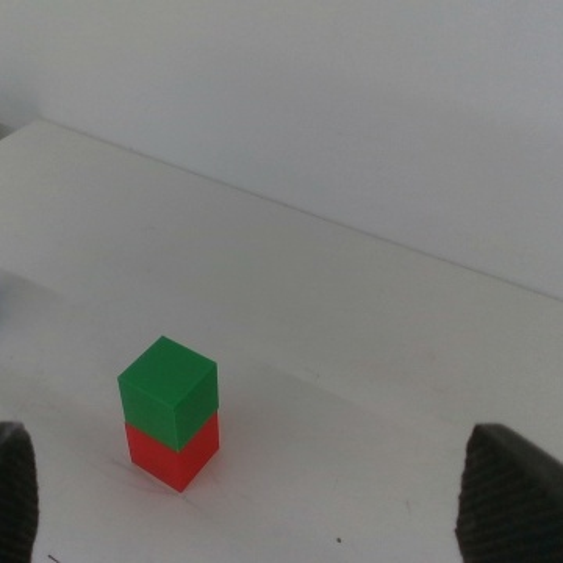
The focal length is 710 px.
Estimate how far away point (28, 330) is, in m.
0.655
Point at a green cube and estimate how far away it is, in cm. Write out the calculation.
Position in the image: (169, 393)
Opposite edges: (144, 433), (191, 352)
Size in pixels = √((191 - 144)² + (433 - 352)²) = 94 px
Physical size ≈ 6.7 cm
Depth = focal length × physical size / size in pixels = 710 × 6.7 / 94 = 50.6 cm
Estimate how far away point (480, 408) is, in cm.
58.9
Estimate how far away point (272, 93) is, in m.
0.737
